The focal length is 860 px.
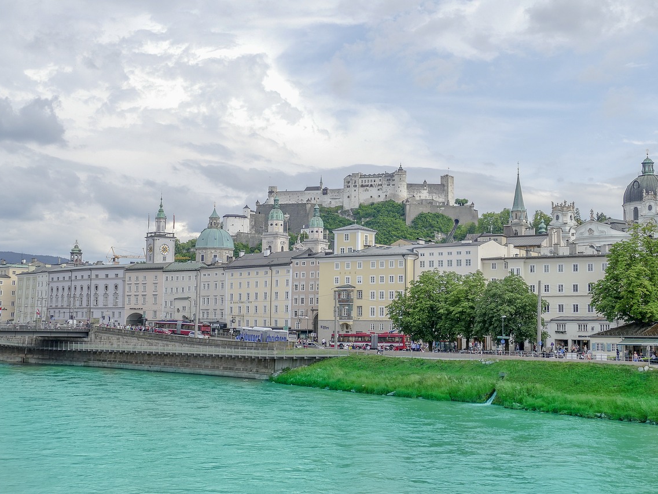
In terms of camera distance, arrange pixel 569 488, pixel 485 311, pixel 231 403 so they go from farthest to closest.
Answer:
1. pixel 485 311
2. pixel 231 403
3. pixel 569 488

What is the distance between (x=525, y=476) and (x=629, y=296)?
3352 centimetres

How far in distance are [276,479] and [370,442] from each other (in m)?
7.93

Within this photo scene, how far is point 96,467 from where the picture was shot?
109ft

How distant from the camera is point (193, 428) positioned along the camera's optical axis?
4256cm

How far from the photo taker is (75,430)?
4181 cm

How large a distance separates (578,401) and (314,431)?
15.8 metres

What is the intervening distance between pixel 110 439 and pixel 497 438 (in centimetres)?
1762

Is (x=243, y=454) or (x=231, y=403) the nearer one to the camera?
(x=243, y=454)

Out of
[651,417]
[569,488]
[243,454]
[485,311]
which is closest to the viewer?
[569,488]

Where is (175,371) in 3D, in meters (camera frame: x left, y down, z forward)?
(13.84, 11.23, 77.93)

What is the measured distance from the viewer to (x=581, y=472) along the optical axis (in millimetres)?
32597

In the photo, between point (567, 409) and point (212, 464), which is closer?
point (212, 464)

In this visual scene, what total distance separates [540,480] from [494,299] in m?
38.2

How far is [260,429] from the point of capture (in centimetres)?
4228

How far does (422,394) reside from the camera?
181 ft

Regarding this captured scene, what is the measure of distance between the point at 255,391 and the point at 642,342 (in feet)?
88.3

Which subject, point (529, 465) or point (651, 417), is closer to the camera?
point (529, 465)

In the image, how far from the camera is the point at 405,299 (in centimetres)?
7906

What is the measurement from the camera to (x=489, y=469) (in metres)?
33.1

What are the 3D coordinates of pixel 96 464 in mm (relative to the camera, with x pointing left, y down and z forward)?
(9109, 8521, 33809)

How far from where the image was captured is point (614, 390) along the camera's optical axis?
159ft

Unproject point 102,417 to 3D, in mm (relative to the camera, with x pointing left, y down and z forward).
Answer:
(12125, 9096, 46152)
